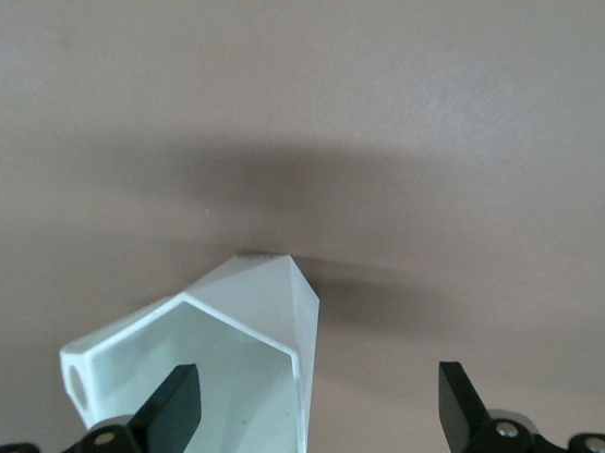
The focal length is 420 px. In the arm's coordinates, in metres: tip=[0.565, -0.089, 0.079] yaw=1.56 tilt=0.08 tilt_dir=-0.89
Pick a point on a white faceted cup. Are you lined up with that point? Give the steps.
White faceted cup: pixel (243, 323)
Going straight down, the gripper lands at: (335, 300)
Error right in the picture ≈ -0.023 m
Error up in the picture ≈ 0.028 m, ignoring height (the point only appears below the landing spot because of the viewpoint)
Picture right, in the arm's axes = (cos(yaw), sin(yaw)) = (cos(1.56), sin(1.56)) = (0.011, 1.000)
Picture up, in the arm's axes = (-sin(yaw), cos(yaw)) = (-1.000, 0.011)
Move = error right × picture right + error up × picture up = -0.023 × (0.011, 1.000) + 0.028 × (-1.000, 0.011) = (-0.028, -0.023) m
Target = tip + move = (0.565, -0.089) + (-0.028, -0.023) = (0.537, -0.112) m
Length of the move = √((-0.028)² + (-0.023)²) = 0.036 m
Lined up (within 0.02 m)? 0.036 ≥ 0.02, so no
